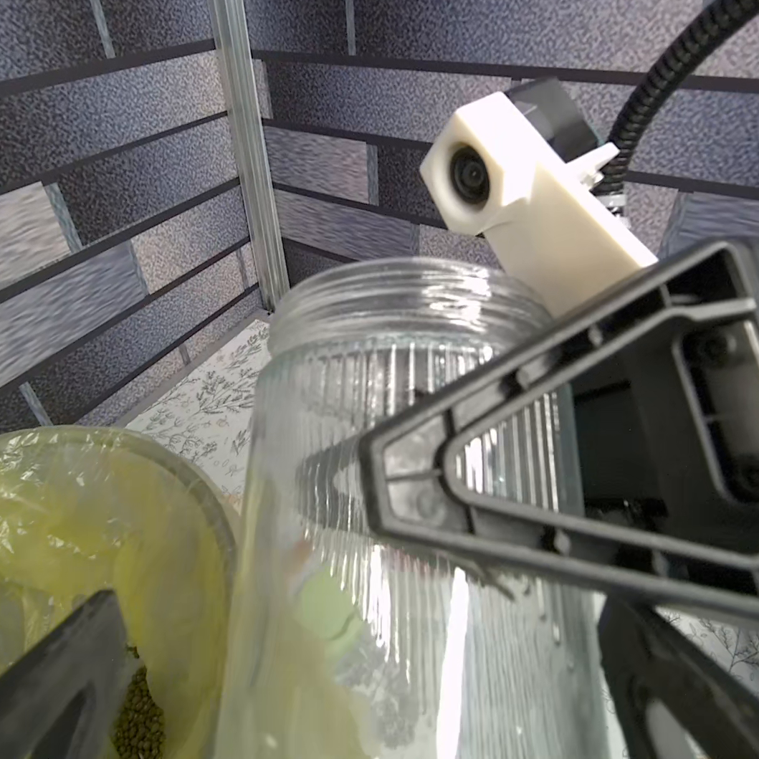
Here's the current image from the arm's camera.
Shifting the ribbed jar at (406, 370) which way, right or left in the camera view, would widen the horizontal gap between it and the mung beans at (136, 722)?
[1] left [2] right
2
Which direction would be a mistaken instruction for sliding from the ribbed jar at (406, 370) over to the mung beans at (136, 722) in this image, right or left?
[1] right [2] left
1
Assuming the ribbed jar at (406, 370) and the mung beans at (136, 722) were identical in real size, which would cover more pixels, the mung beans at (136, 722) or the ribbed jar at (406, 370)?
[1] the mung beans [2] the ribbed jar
2
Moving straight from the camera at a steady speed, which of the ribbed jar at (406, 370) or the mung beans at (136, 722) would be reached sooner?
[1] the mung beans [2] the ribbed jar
2
